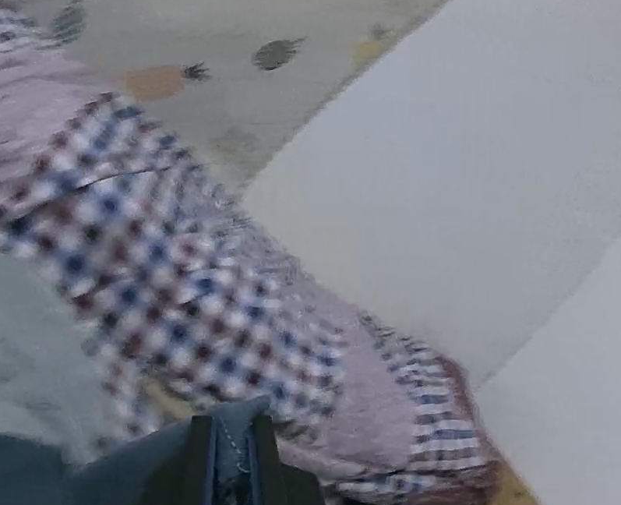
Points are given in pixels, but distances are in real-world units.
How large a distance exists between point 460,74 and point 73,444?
1.308 m

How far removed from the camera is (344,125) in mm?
1228

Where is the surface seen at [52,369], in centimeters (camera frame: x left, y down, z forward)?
(24.9, 11.1, 40.7)

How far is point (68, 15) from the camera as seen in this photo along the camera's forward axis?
3.103 ft

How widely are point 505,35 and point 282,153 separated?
2.608 ft

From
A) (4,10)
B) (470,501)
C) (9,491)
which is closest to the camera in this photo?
(9,491)

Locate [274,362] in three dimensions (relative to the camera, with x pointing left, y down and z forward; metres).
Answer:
(0.058, 0.183, 0.784)

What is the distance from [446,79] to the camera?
1.266 metres

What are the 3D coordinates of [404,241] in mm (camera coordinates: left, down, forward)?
(-272, -33, 1375)

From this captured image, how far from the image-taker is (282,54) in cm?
113.0

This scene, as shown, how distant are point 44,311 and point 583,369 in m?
1.573

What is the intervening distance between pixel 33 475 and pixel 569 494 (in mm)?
1370

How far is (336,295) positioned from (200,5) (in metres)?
0.816

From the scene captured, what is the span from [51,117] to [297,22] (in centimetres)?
72.5

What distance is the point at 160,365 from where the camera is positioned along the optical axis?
27.81 inches

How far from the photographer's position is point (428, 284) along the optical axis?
1.441m

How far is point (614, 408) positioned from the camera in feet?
3.990

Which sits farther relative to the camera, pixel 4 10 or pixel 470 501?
pixel 470 501

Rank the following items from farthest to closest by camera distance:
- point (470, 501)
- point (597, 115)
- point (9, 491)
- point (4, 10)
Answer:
point (597, 115)
point (470, 501)
point (4, 10)
point (9, 491)

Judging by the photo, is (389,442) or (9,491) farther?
(389,442)

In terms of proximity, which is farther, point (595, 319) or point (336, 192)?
point (595, 319)

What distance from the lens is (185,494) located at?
0.083 meters

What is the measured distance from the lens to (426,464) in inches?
38.59
